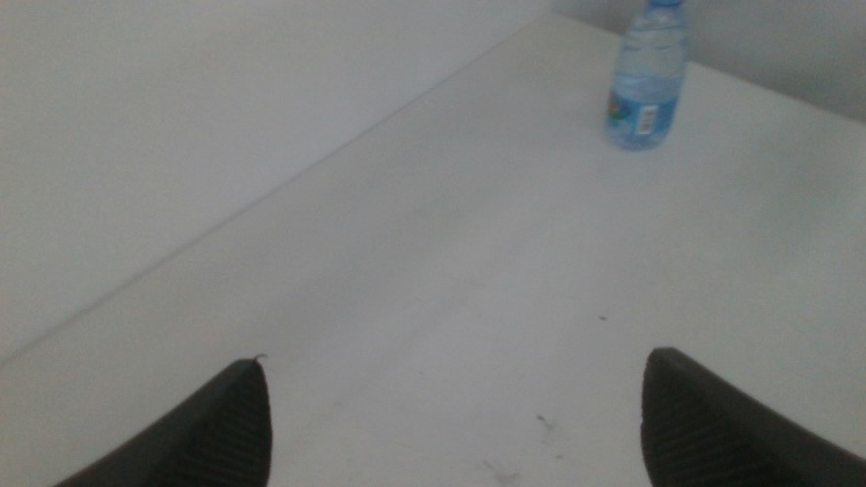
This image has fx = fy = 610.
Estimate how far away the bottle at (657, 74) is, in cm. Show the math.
Actual size ~ 6.2 cm
Endpoints: (614, 66), (683, 80)
Size in pixels = sqrt((683 - 614)**2 + (80 - 66)**2) = 70 px
Depth = focal length * actual size / size in pixels = 610 * 6.2 / 70 = 54.0 cm
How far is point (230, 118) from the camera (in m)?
0.558
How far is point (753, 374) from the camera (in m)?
0.461
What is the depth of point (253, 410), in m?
0.109
